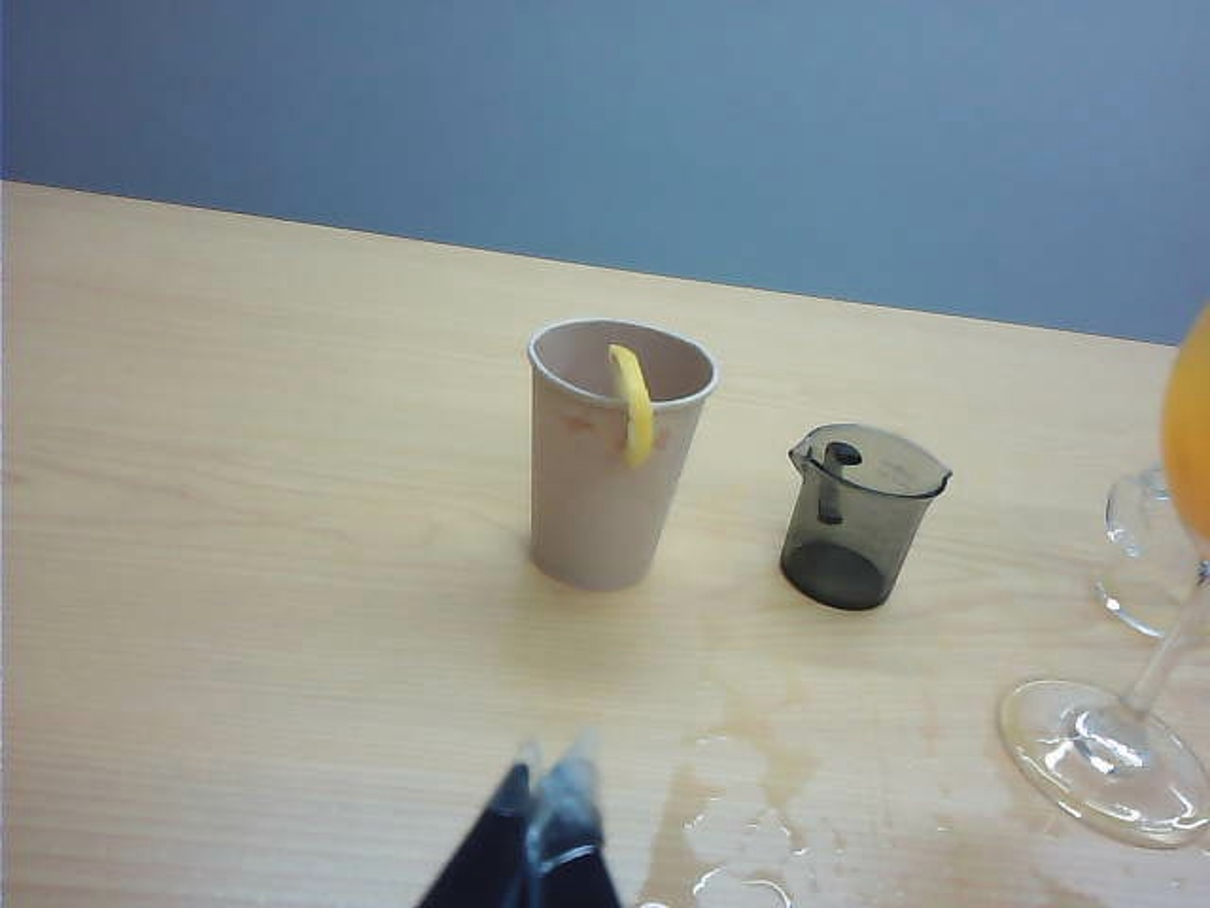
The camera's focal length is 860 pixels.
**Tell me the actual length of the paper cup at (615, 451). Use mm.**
111 millimetres.

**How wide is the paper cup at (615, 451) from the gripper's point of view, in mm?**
59 millimetres.

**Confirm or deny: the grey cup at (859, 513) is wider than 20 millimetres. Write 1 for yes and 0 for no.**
1

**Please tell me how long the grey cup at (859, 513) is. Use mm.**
81 millimetres.

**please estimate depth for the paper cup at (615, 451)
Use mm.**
303 millimetres.

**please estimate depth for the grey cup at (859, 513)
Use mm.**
339 millimetres.

